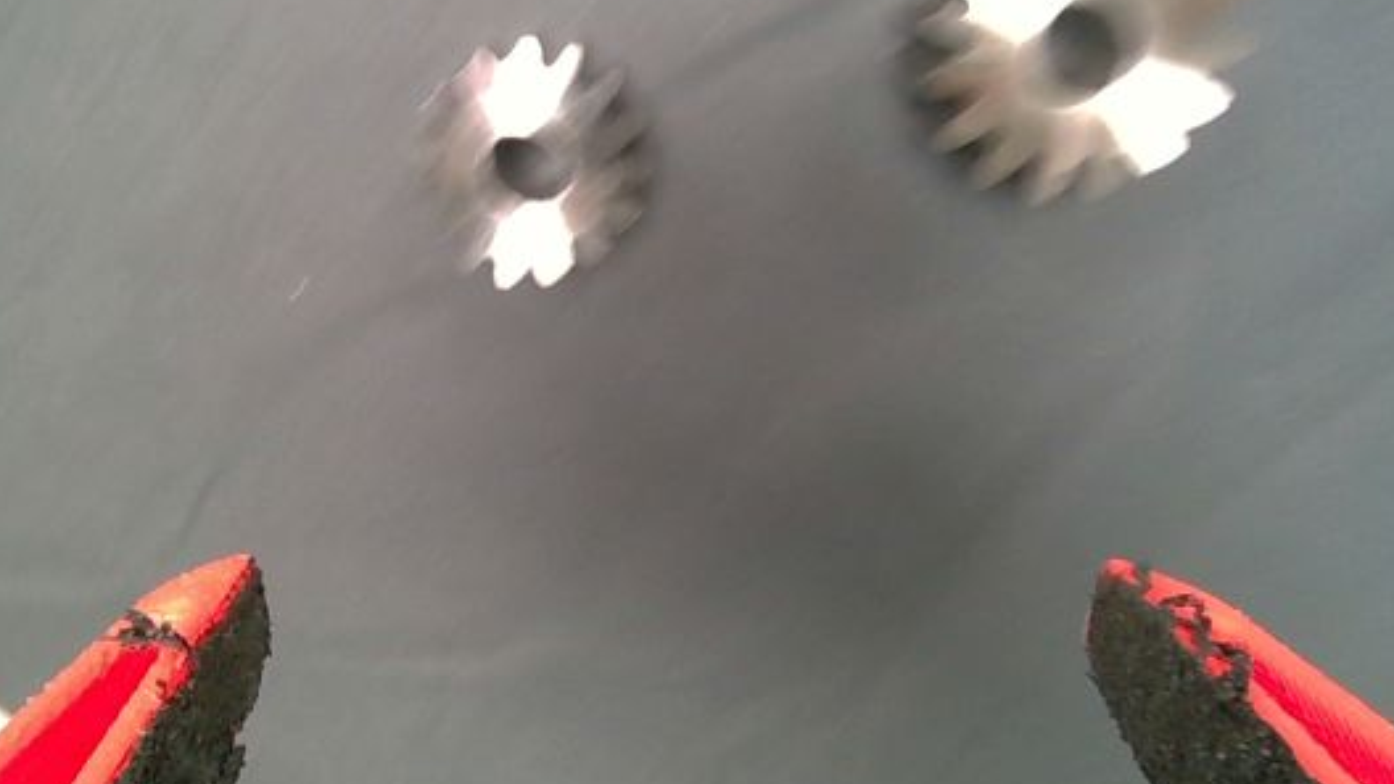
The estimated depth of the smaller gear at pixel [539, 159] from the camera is 18 cm.
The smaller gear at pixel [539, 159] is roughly 4 cm across.
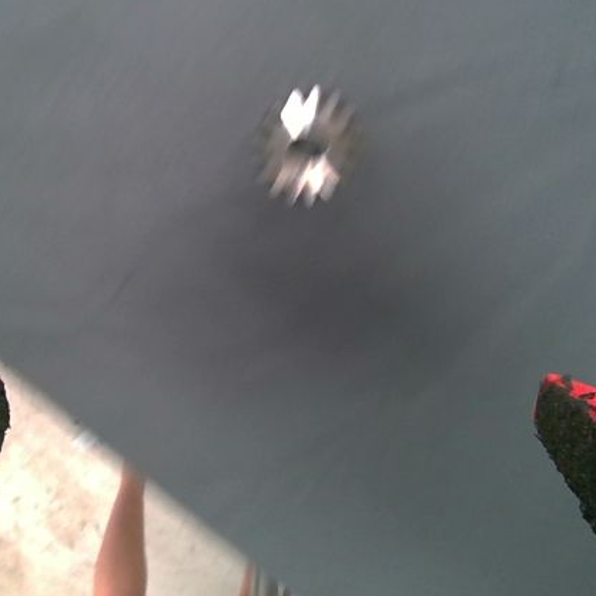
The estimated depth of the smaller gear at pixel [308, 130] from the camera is 23 cm.
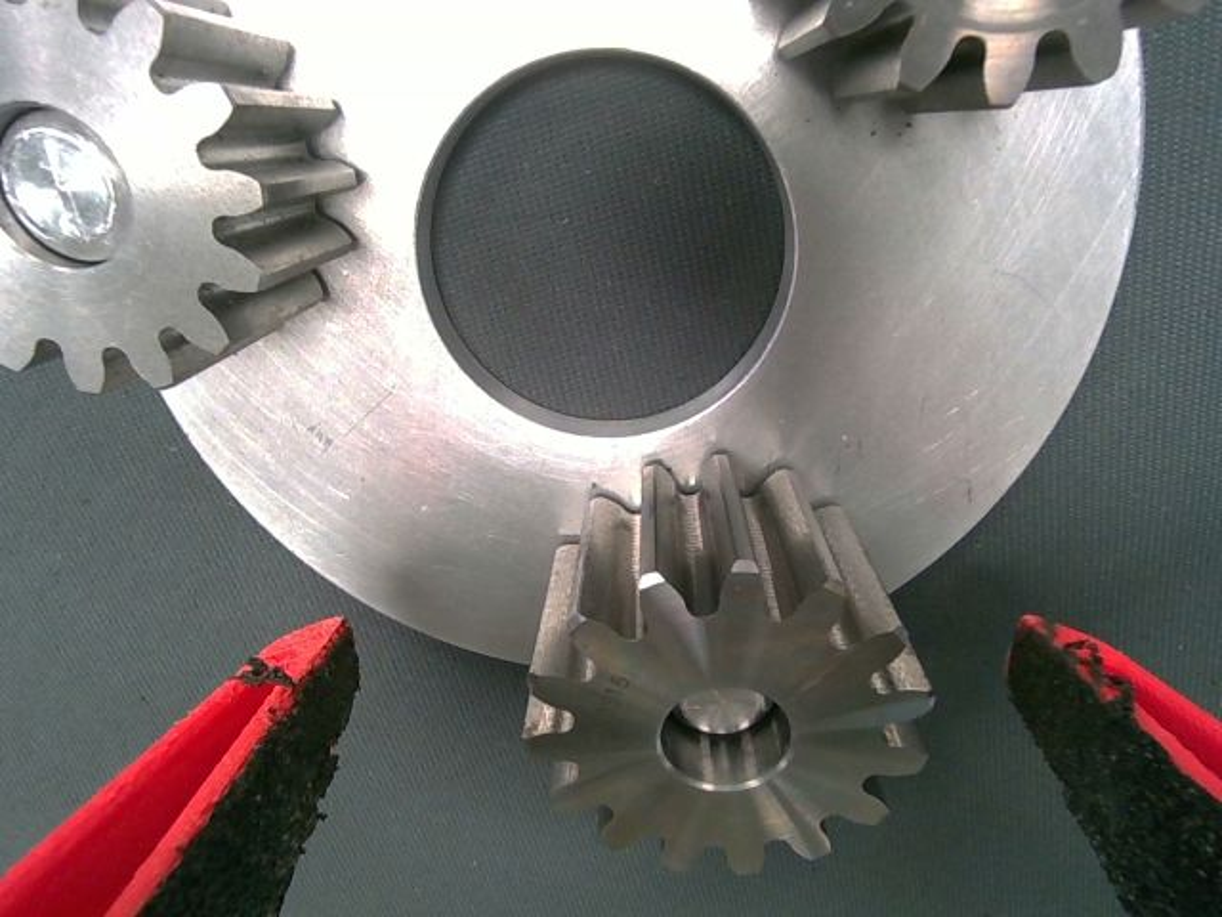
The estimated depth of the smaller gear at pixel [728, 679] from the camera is 9 cm.
